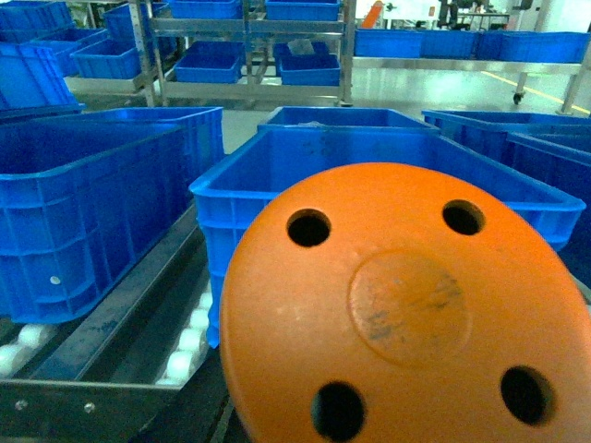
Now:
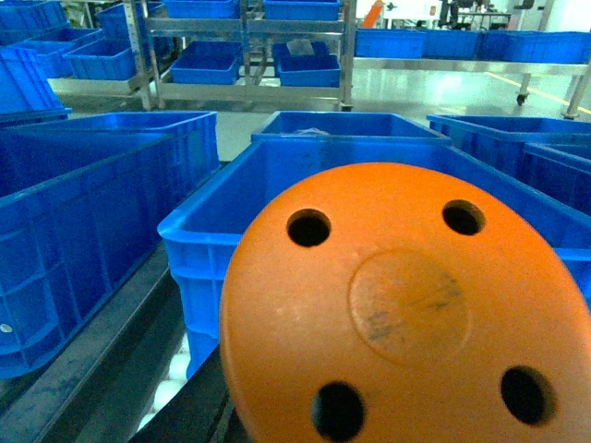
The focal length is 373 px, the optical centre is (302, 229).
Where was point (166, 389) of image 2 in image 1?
[189, 335]
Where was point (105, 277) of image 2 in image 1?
[130, 247]
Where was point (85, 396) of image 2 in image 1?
[122, 337]
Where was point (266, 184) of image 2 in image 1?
[271, 170]
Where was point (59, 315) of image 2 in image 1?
[95, 274]
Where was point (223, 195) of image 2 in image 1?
[237, 171]
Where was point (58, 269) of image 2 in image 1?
[95, 234]
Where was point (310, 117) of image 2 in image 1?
[311, 112]
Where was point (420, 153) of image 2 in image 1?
[412, 142]
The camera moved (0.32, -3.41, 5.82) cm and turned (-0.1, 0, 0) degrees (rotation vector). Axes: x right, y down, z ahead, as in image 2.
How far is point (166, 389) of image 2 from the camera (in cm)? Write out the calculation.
Match in image 1: (189, 335)
Lens distortion: small
Without the rotation = (189, 335) rotated by (0.1, 0, 0) degrees = (189, 334)
Parallax in y = 334 - 389 = -55 px
Pixels from centre = 334 - 229 = 105 px
Depth = (focal length × move down - pixels from centre × move ahead) / parallax = (373 × (-3.41) - 105 × 5.82) / (-55) = (-1271.93 - 611.1) / (-55) = -1883.03 / (-55) = 34.2 cm
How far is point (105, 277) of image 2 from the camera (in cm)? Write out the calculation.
Match in image 1: (130, 247)
Lens distortion: small
Without the rotation = (130, 247) rotated by (0.1, 0, 0) degrees = (130, 246)
Parallax in y = 246 - 277 = -31 px
Pixels from centre = 246 - 229 = 17 px
Depth = (focal length × move down - pixels from centre × move ahead) / parallax = (373 × (-3.41) - 17 × 5.82) / (-31) = (-1271.93 - 98.94) / (-31) = -1370.87 / (-31) = 44.2 cm
